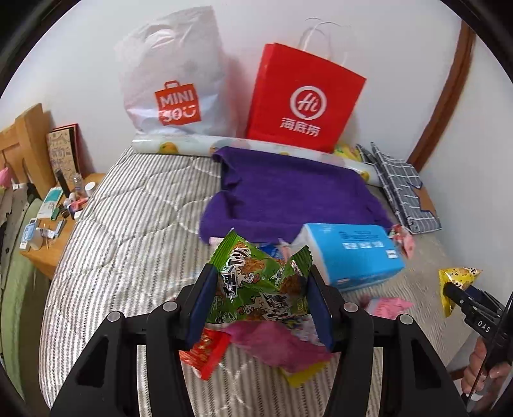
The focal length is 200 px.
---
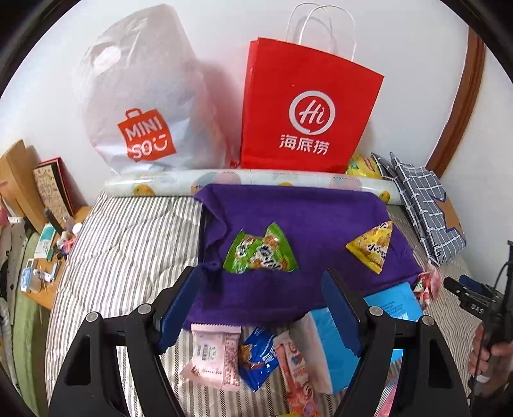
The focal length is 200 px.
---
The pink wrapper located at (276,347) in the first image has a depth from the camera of 0.14 meters.
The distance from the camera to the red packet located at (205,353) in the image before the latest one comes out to 0.15 meters.
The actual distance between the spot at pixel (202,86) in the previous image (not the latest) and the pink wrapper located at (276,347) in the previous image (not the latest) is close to 0.41 meters.
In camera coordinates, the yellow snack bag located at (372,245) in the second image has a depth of 0.27 meters.
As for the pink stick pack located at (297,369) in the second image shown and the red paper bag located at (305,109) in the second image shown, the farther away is the red paper bag.
